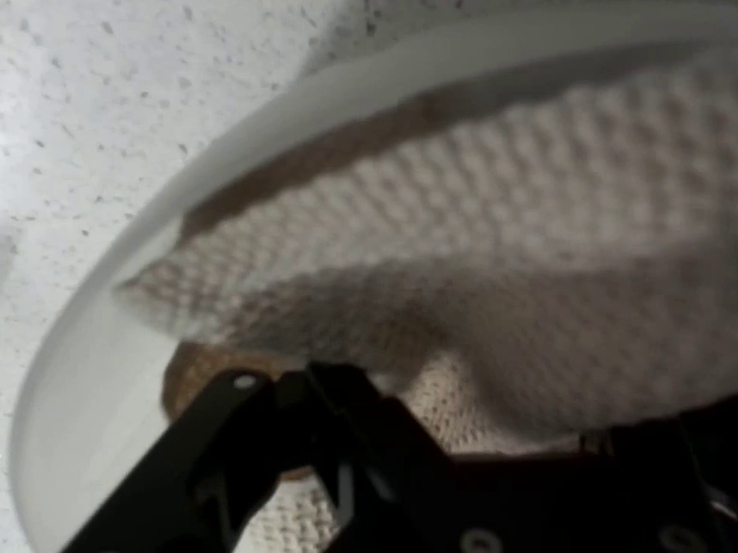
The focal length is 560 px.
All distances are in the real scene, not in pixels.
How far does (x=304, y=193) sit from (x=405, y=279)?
0.094ft

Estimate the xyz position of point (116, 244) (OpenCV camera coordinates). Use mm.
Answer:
(-77, -10, 167)

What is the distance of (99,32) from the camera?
0.135m

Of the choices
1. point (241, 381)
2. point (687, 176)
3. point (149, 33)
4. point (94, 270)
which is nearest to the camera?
point (687, 176)

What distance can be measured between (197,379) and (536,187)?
0.091m

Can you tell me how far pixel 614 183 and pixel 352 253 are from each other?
51 millimetres

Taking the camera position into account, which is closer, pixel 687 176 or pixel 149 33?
pixel 687 176

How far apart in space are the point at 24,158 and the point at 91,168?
18 millimetres

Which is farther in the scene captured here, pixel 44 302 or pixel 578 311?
pixel 44 302

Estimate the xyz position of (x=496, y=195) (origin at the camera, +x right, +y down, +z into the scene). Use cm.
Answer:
(2.4, -1.5, 10.6)

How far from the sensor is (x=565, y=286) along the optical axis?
110 mm

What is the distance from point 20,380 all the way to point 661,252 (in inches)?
8.28

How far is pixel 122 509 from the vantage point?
0.272 ft

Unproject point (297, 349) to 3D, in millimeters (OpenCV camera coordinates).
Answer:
(-17, 17, 130)

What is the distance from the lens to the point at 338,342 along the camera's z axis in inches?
5.15

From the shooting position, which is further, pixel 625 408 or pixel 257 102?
pixel 257 102

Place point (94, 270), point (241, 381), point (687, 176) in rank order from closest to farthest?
point (687, 176) → point (241, 381) → point (94, 270)

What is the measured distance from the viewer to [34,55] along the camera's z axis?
137 mm

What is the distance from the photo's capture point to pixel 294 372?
13.0 cm

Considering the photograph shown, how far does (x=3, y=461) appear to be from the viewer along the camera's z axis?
0.228m

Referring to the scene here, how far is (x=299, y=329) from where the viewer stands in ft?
0.420

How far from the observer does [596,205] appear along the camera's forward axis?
0.100 meters

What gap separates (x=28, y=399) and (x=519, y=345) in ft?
0.594
